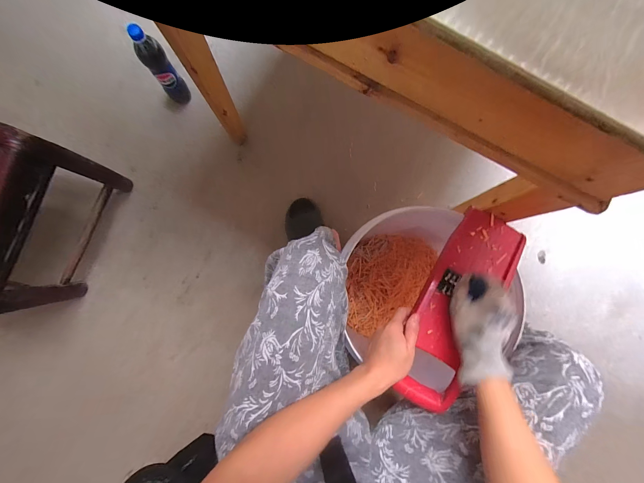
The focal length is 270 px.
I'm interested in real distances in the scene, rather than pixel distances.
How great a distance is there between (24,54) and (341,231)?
3.516 feet

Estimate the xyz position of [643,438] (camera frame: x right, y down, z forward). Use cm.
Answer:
(89.4, 54.9, 75.8)

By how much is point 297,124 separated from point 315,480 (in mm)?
789

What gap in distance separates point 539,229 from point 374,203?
484mm

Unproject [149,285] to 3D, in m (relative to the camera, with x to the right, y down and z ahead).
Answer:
(-0.474, 0.120, 0.749)

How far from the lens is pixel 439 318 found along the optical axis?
0.407 meters

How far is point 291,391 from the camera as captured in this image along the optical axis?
34.6 centimetres

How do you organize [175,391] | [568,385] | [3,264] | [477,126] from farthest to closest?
1. [175,391]
2. [3,264]
3. [568,385]
4. [477,126]

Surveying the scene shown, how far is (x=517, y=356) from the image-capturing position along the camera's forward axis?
0.405 m

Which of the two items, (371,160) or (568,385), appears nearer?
(568,385)

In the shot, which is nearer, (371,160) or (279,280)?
(279,280)

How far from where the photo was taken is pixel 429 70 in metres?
0.258

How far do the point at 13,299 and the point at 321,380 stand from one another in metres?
0.641

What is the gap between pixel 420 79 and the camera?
270mm

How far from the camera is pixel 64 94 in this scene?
30.58 inches

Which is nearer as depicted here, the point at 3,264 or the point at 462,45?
the point at 462,45

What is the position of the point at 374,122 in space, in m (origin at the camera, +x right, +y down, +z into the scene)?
(0.148, -0.335, 0.763)

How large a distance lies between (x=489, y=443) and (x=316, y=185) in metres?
0.667

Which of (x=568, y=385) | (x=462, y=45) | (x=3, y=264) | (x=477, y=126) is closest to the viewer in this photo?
(x=462, y=45)

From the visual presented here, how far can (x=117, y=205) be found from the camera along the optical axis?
731 millimetres

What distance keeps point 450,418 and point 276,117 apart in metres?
0.804

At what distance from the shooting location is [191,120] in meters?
0.777

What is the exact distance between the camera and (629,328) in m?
0.781
